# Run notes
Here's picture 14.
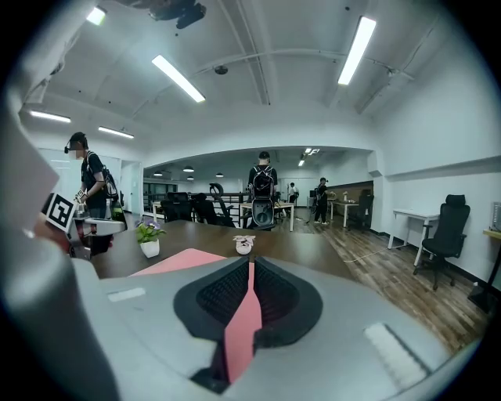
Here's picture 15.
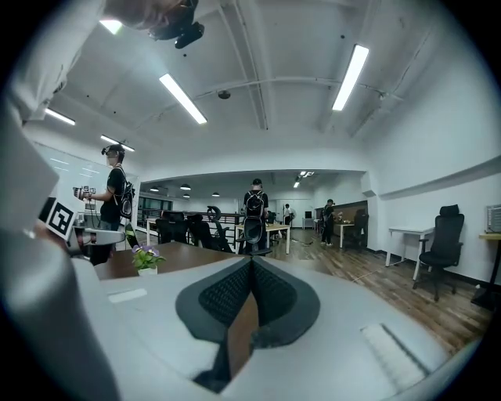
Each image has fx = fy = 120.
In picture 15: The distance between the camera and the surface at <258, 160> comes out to 2.95 metres.
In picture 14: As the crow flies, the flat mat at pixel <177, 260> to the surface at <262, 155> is 1.75 metres.
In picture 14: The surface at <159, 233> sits 0.38 metres from the camera.
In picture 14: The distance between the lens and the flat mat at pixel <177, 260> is 0.36 metres.
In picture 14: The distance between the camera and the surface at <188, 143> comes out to 3.25 metres.
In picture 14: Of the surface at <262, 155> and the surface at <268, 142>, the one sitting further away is the surface at <268, 142>.
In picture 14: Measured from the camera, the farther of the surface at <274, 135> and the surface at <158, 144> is the surface at <158, 144>.
